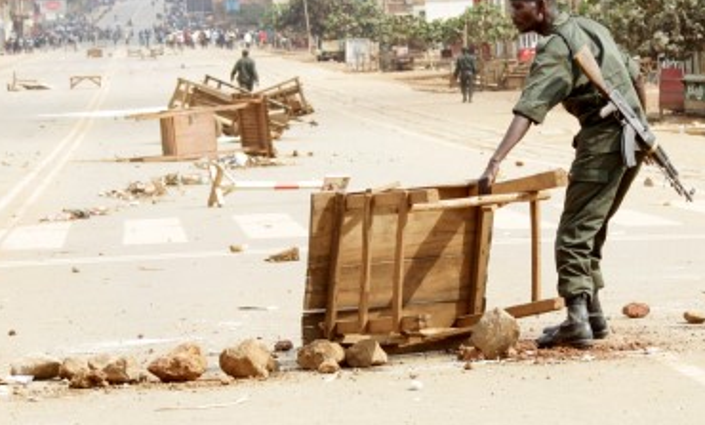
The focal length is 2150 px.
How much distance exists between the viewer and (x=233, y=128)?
3841cm

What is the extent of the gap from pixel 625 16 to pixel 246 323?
108ft

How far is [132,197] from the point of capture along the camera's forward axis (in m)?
25.0

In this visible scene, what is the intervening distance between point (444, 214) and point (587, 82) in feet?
3.09

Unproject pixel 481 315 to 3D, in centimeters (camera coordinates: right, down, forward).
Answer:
(64, 52, 1076)

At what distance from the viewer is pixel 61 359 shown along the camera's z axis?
10955 millimetres

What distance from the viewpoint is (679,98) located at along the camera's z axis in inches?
1904

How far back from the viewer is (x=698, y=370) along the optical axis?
9.79m

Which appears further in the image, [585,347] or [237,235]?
[237,235]

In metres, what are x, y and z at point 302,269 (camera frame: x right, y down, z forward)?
(-0.37, 0.42, 15.68)

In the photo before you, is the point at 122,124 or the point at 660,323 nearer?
the point at 660,323

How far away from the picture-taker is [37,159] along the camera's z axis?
3626 cm

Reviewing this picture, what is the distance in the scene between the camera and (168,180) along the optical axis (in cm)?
2694

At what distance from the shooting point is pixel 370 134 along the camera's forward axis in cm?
4282

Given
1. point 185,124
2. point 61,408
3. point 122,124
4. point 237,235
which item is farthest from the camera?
point 122,124

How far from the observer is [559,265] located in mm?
10506

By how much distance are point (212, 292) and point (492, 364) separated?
4391 mm

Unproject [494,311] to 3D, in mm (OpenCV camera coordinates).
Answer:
(694, 484, 10498)

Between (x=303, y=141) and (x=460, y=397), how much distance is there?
1201 inches

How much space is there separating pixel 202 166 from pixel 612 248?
49.1 ft

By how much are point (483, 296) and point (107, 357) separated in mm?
1881

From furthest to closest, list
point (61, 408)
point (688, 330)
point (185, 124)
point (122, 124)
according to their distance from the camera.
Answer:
point (122, 124)
point (185, 124)
point (688, 330)
point (61, 408)

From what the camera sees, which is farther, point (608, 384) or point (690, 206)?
point (690, 206)
